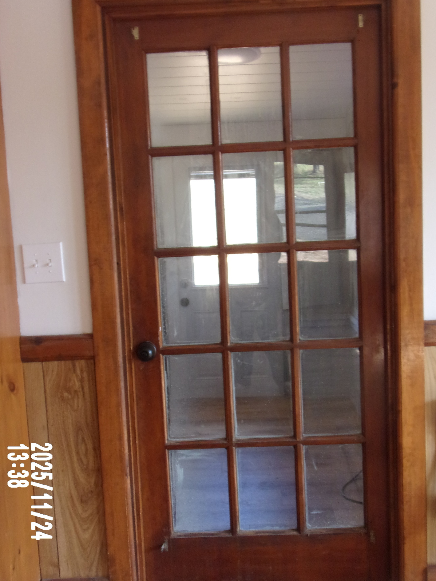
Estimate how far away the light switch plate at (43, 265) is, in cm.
226.8
